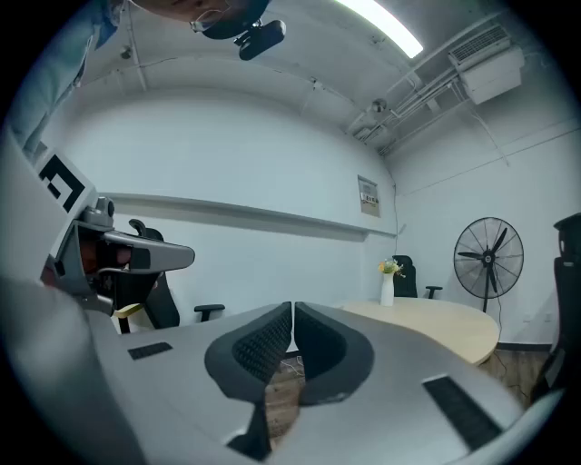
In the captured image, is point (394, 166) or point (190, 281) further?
point (394, 166)

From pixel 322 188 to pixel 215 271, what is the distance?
1347 millimetres

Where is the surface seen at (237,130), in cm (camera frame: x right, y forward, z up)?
(-59.4, 116.7, 107.8)

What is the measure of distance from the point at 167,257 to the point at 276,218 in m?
1.25

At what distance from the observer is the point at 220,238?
1123 millimetres

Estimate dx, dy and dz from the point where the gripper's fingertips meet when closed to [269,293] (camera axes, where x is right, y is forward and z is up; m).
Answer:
(-0.229, 1.105, -0.516)

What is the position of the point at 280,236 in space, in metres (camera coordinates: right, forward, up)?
(-0.131, 1.346, -0.032)

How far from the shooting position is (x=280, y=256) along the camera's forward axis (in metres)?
1.31

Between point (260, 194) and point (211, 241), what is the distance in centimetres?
59.7

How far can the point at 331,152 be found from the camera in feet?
5.34

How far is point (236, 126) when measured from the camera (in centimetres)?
116.8

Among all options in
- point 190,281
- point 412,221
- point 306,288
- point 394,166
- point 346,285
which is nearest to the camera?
point 190,281

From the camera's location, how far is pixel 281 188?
4.118ft

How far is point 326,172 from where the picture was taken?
1516mm

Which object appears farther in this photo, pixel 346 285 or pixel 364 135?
pixel 364 135

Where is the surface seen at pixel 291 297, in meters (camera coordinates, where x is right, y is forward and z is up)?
(-0.024, 1.288, -0.640)

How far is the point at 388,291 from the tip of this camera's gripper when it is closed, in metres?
1.05

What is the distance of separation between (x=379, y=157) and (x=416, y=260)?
76.05 inches

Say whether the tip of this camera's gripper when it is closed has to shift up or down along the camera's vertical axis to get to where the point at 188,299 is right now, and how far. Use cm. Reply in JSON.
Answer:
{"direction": "down", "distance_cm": 51.3}

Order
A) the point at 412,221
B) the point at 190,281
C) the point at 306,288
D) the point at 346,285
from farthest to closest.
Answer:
the point at 412,221 → the point at 346,285 → the point at 306,288 → the point at 190,281

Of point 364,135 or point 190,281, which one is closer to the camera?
point 190,281

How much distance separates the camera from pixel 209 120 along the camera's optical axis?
106.2cm

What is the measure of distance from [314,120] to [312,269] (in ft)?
6.69

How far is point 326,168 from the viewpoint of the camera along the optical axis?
5.010 feet

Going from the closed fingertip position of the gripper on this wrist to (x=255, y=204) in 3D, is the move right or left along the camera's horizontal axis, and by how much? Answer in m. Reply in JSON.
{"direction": "left", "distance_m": 0.325}

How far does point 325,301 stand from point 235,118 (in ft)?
7.47

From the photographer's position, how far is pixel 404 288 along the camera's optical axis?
1524mm
